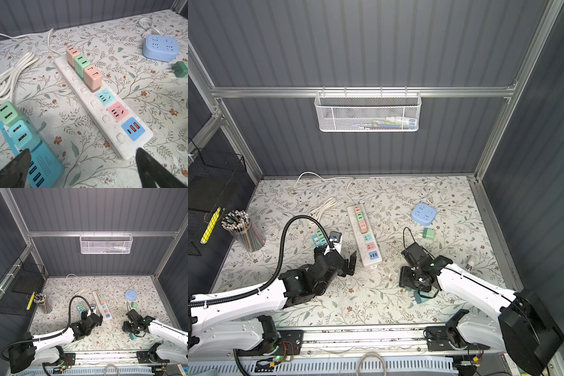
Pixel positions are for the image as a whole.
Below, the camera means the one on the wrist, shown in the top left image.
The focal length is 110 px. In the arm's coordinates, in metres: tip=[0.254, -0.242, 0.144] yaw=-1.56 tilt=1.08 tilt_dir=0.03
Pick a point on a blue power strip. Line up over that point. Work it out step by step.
Blue power strip: at (43, 164)
Spot straight below the gripper: (83, 165)
Offset right in the picture ≈ -0.069 m
Offset up in the picture ≈ 0.001 m
Picture right, in the arm's axes = (cos(yaw), sin(yaw)) = (cos(-1.56), sin(-1.56)) = (0.011, -1.000)
Picture up, in the arm's axes = (-sin(yaw), cos(yaw)) = (1.000, 0.011)
Move = offset right * picture right + offset up * picture up = -0.069 * (0.011, -1.000) + 0.001 * (1.000, 0.011) = (0.000, 0.069) m
Target = tip + move = (0.254, -0.242) + (0.000, 0.069) = (0.254, -0.173) m
Distance to move = sqrt(0.000^2 + 0.069^2) = 0.069 m
Lined up before the move (within 0.02 m)? 0.069 >= 0.02, so no
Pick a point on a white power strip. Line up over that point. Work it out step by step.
White power strip: at (101, 110)
Spot straight below the gripper: (83, 165)
Offset right in the picture ≈ 0.039 m
Offset up in the picture ≈ 0.093 m
Picture right, in the arm's axes = (cos(yaw), sin(yaw)) = (cos(-1.56), sin(-1.56)) = (0.011, -1.000)
Picture up, in the arm's axes = (-sin(yaw), cos(yaw)) = (1.000, 0.011)
Move = offset right * picture right + offset up * picture up = 0.039 * (0.011, -1.000) + 0.093 * (1.000, 0.011) = (0.093, -0.038) m
Target = tip + move = (0.254, -0.242) + (0.093, -0.038) = (0.347, -0.280) m
Distance to move = sqrt(0.093^2 + (-0.038)^2) = 0.100 m
Lined up before the move (within 0.02 m)? 0.100 >= 0.02, so no
